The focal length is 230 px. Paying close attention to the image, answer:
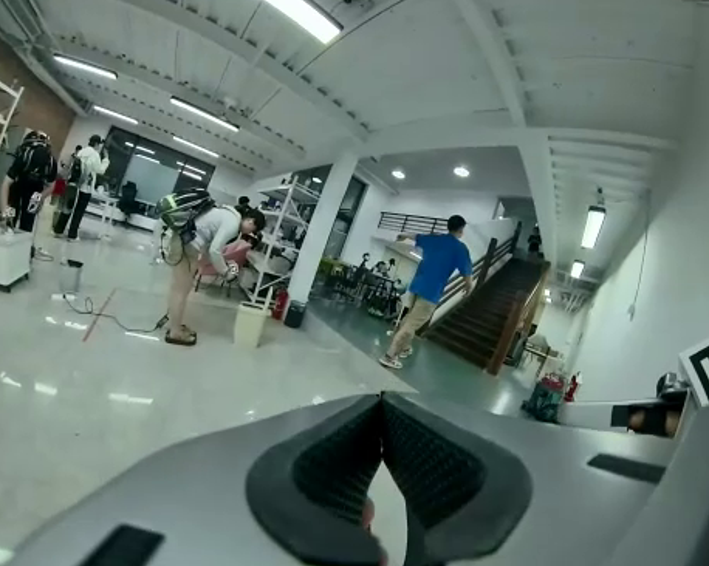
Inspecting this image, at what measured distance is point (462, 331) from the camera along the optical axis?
3786 mm

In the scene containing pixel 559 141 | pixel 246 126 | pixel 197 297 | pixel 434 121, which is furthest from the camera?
pixel 246 126

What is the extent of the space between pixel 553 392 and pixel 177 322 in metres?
3.544

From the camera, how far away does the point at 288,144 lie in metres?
3.955

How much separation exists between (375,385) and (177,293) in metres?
1.912

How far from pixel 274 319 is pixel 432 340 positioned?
254.2 centimetres

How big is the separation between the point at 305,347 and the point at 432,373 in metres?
1.452

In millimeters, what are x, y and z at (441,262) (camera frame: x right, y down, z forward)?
(854, -206, 2186)

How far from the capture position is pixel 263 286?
10.606 feet

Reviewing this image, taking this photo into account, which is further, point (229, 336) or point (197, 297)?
point (197, 297)

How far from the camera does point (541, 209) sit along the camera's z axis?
2.429 meters

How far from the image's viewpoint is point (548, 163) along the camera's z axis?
1.745 metres

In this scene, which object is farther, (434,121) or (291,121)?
(291,121)

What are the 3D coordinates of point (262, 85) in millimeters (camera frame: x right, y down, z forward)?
(-1244, -2525, 2412)

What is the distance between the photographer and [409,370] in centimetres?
222.5

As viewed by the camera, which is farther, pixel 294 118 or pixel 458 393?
pixel 294 118

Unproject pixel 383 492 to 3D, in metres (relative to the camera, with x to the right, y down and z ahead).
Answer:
(0.131, 1.155, 1.030)

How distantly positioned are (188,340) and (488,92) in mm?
3282

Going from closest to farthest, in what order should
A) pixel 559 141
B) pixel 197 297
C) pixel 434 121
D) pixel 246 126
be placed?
pixel 559 141 < pixel 434 121 < pixel 197 297 < pixel 246 126

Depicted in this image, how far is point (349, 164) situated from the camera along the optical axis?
3.192 m

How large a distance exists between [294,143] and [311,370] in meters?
3.934

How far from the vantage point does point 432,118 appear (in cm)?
209.2

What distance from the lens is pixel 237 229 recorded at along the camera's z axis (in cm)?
173.2
